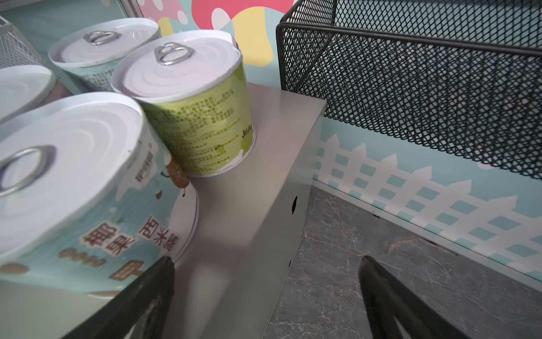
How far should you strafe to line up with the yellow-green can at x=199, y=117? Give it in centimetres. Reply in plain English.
Just about 3.4 centimetres to the left.
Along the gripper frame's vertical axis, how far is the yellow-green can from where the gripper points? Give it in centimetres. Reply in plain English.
I'd say 6.1 centimetres up.
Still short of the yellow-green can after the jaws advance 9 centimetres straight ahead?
No
